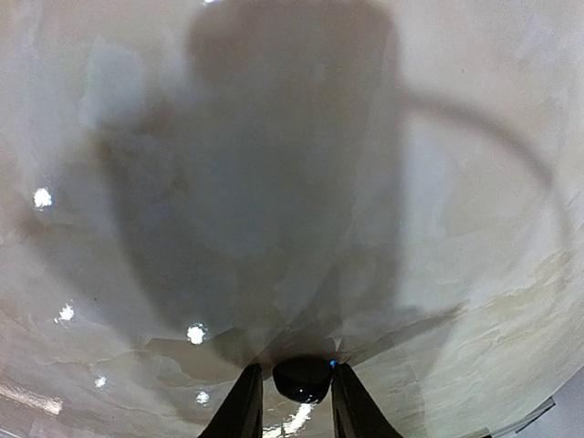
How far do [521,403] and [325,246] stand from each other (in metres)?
0.284

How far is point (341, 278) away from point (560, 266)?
0.094 m

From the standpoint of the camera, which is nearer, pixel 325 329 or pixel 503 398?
pixel 325 329

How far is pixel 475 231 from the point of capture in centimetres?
7.3

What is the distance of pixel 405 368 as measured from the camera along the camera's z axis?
0.343 feet

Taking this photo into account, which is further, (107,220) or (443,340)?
(443,340)

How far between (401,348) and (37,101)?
12.2cm

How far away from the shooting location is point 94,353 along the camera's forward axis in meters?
0.082

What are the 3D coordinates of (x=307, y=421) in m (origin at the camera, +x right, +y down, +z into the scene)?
(0.007, 0.092, 0.121)

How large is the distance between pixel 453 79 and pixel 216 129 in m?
0.046

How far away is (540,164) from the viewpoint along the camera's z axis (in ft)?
0.211

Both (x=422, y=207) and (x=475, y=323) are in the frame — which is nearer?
(x=422, y=207)

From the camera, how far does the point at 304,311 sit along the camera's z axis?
79mm

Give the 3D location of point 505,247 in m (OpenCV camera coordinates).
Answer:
(0.063, 0.009, 0.078)

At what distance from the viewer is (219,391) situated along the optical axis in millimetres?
99

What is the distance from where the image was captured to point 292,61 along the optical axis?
0.048 metres

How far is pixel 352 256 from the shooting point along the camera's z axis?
71 mm

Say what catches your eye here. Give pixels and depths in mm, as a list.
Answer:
- black bud (303,380): 86 mm
